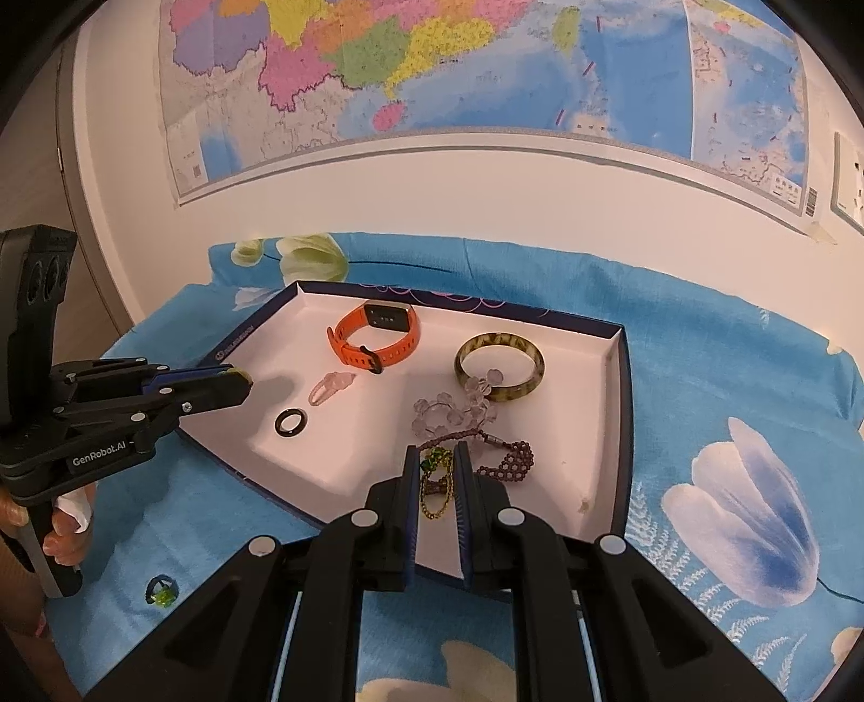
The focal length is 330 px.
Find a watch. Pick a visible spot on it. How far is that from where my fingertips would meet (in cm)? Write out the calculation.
Where the fingertips would meet: at (436, 465), depth ~ 12.9 cm
Watch: at (382, 315), depth ~ 26.4 cm
Forward = object depth - fingertip depth = 26.4 - 12.9 = 13.5 cm
Right of the fingertips ~ -4.3 cm
Down from the fingertips ~ -8.4 cm
Straight-line distance = sqrt(forward**2 + right**2 + down**2) = sqrt(13.5**2 + (-4.3)**2 + (-8.4)**2) = 16.5 cm
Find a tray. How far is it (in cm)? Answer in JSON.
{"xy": [577, 420], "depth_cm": 19.0}
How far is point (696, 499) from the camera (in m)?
0.14
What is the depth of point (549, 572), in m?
0.05
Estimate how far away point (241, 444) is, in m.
0.20
